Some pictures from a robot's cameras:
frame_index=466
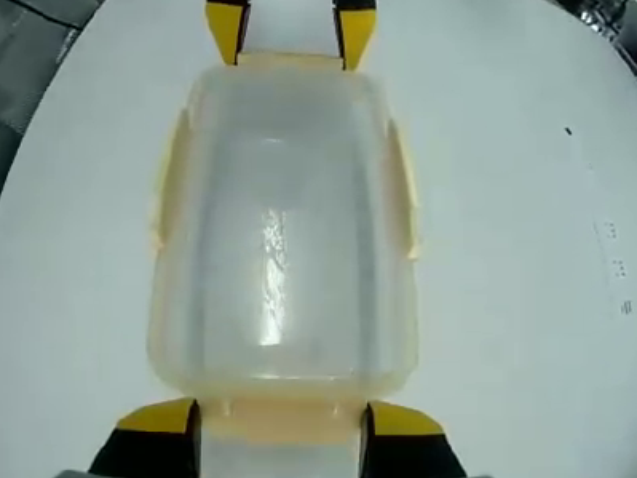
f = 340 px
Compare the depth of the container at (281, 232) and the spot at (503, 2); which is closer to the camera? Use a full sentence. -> Of the container at (281, 232) and the spot at (503, 2), the one in front from the camera's view is the container at (281, 232).
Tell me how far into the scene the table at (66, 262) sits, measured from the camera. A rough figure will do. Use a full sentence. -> By my estimate, the table at (66, 262) is 0.18 m from the camera.
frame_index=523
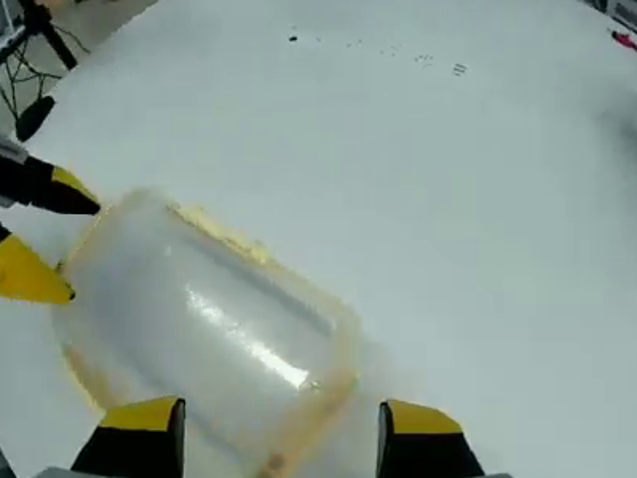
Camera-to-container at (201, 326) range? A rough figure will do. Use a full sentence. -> In this image, the depth of the container at (201, 326) is roughly 0.22 m.
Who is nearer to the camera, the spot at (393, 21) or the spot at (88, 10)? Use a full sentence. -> Between the spot at (393, 21) and the spot at (88, 10), the one more in the foreground is the spot at (393, 21).
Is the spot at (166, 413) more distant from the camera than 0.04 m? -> yep
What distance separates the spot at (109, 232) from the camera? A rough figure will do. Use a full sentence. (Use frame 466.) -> The range from the camera to the spot at (109, 232) is 0.20 m.
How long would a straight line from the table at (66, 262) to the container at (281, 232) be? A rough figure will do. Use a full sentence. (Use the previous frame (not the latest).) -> Measured in 3D, the distance from the table at (66, 262) to the container at (281, 232) is 0.15 m.
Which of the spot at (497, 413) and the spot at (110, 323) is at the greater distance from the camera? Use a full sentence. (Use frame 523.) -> Between the spot at (497, 413) and the spot at (110, 323), the object deeper in the scene is the spot at (110, 323).
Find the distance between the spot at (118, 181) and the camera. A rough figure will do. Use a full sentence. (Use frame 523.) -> The distance between the lens and the spot at (118, 181) is 0.30 m.
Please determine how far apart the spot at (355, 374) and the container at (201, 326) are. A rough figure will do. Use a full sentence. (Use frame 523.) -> The straight-line distance between the spot at (355, 374) and the container at (201, 326) is 0.11 m.
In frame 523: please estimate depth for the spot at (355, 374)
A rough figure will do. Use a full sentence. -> The distance from the camera to the spot at (355, 374) comes out to 0.19 m.
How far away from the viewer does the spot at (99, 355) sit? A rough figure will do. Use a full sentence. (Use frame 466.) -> The spot at (99, 355) has a depth from the camera of 0.17 m.
